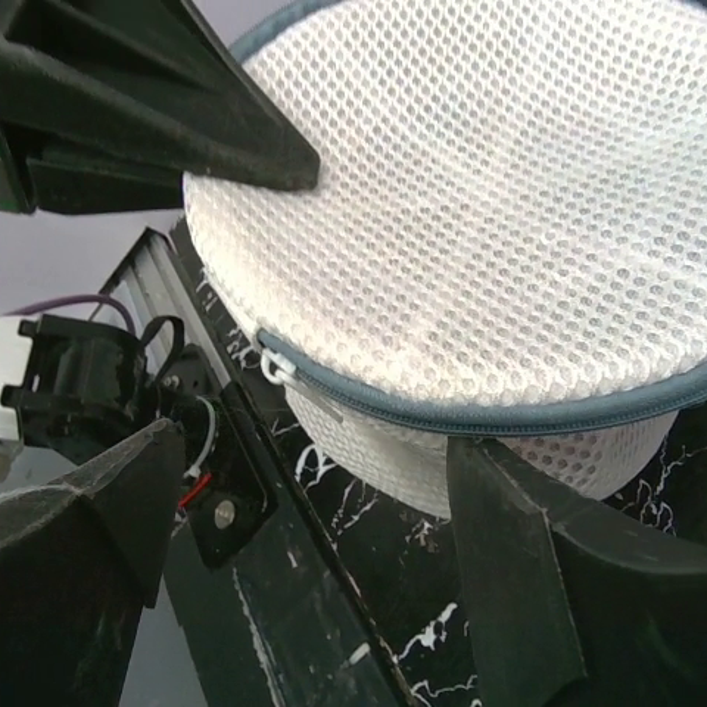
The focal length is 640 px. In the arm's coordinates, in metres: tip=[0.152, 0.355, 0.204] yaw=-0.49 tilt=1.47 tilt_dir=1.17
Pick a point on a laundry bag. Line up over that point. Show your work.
Laundry bag: pixel (548, 264)
Where the gripper would land: (610, 577)
Offset right in the picture ~ 0.057 m (as if seen from straight overhead; perspective puts the point's pixel left of the landing spot)
Offset up in the picture ~ 0.031 m
Picture right, in the arm's axes = (cos(yaw), sin(yaw)) = (cos(-0.49), sin(-0.49)) = (0.882, -0.471)
Picture up, in the arm's axes = (-sin(yaw), cos(yaw)) = (0.471, 0.882)
Move = offset right * picture right + offset up * picture up = 0.057 * (0.882, -0.471) + 0.031 * (0.471, 0.882) = (0.065, 0.000) m
New position = tip + move = (0.152, 0.355) + (0.065, 0.000) = (0.217, 0.355) m
Distance to move = sqrt(0.065**2 + 0.000**2) = 0.065 m
Lined up before the move (within 0.02 m)? 0.065 >= 0.02, so no
